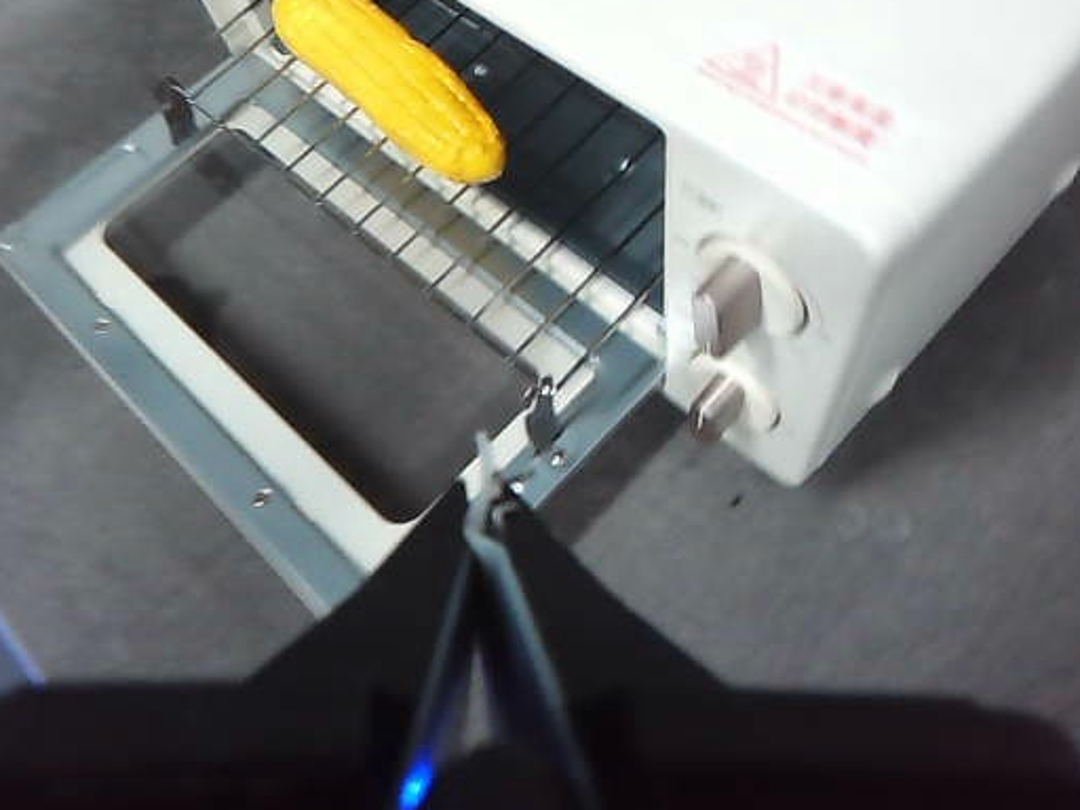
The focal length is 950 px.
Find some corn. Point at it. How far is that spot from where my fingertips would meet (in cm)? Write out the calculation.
Where the fingertips would meet: pixel (482, 503), depth ≈ 13.4 cm
Corn: pixel (389, 72), depth ≈ 36.9 cm
Forward = object depth − fingertip depth = 36.9 − 13.4 = 23.5 cm
Right of the fingertips ≈ -3.6 cm
Down from the fingertips ≈ -12.2 cm
Total distance = √(forward² + right² + down²) = √(23.5² + (-3.6)² + (-12.2)²) = 26.7 cm
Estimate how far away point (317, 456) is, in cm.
43.0
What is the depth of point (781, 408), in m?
0.314
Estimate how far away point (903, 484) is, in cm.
38.7
